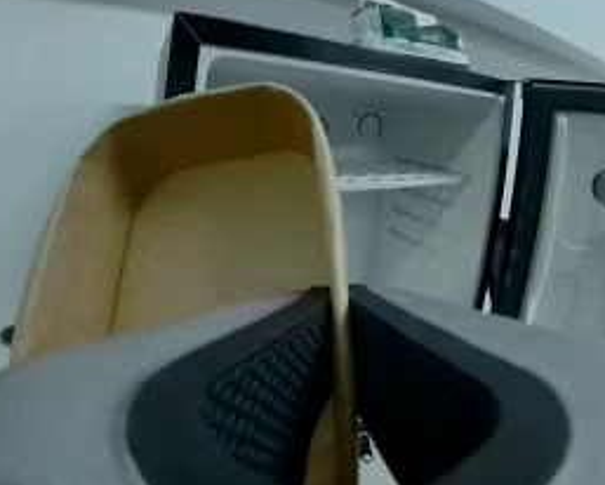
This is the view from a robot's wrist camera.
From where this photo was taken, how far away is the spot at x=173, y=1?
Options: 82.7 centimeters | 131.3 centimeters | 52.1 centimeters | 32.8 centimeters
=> 52.1 centimeters
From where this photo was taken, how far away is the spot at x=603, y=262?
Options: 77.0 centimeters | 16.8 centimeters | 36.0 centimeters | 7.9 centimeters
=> 36.0 centimeters
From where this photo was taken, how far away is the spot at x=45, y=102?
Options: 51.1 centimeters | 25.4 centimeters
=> 51.1 centimeters
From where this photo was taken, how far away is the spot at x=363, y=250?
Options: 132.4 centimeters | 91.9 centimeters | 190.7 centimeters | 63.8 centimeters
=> 63.8 centimeters
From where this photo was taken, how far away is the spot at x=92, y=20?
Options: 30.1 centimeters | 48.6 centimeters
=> 48.6 centimeters
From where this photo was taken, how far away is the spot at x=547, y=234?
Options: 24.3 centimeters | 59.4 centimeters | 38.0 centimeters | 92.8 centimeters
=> 38.0 centimeters
